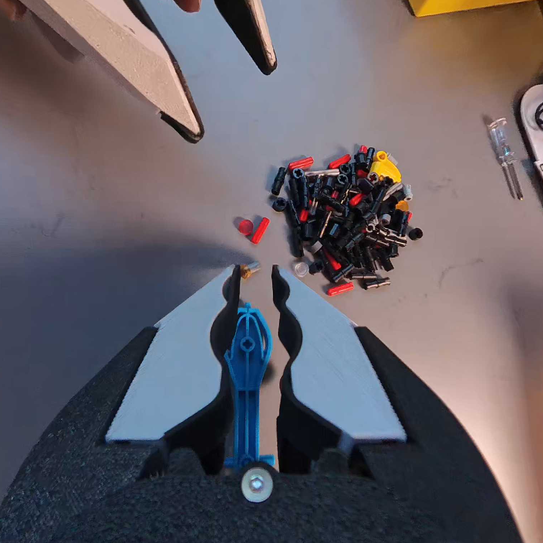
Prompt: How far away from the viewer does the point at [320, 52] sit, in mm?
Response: 210 millimeters

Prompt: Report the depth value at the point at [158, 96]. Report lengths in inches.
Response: 4.0 inches

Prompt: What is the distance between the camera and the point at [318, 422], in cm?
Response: 6.4 centimeters

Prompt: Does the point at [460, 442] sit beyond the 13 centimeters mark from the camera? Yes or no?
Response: No

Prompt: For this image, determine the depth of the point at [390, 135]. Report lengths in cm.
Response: 20.9 centimeters

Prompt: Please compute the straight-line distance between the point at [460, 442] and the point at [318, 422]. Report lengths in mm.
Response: 30 millimeters

